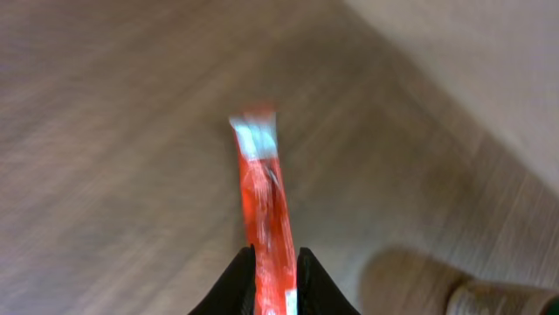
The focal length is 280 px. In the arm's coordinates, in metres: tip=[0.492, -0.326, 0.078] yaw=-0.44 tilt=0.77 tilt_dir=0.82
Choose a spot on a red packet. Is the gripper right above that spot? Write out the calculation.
Red packet: pixel (265, 202)
Going straight down, the gripper lands at: (237, 252)
Gap right in the image ≈ 0.014 m
Gap up in the image ≈ 0.030 m
Image right, in the arm's axes = (cos(yaw), sin(yaw)) = (cos(-0.44), sin(-0.44)) = (0.905, -0.426)
Image up, in the arm's axes = (-sin(yaw), cos(yaw)) = (0.426, 0.905)
Move = gap right × image right + gap up × image up = 0.014 × (0.905, -0.426) + 0.030 × (0.426, 0.905) = (0.025, 0.021) m
New position = tip + move = (0.492, -0.326) + (0.025, 0.021) = (0.517, -0.305) m
Distance to move = √(0.025² + 0.021²) = 0.033 m
Lined up (within 0.02 m)? 0.033 ≥ 0.02, so no
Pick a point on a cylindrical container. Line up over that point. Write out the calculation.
Cylindrical container: pixel (480, 297)
Going straight down, the gripper lands at: (237, 252)
Gap right in the image ≈ 0.166 m
Gap up in the image ≈ -0.029 m
Image right, in the arm's axes = (cos(yaw), sin(yaw)) = (cos(-0.44), sin(-0.44)) = (0.905, -0.426)
Image up, in the arm's axes = (-sin(yaw), cos(yaw)) = (0.426, 0.905)
Move = gap right × image right + gap up × image up = 0.166 × (0.905, -0.426) + (-0.029) × (0.426, 0.905) = (0.138, -0.097) m
New position = tip + move = (0.492, -0.326) + (0.138, -0.097) = (0.630, -0.423) m
Distance to move = √(0.138² + (-0.097)²) = 0.169 m
Lined up to begin with (within 0.02 m)? 0.169 ≥ 0.02, so no
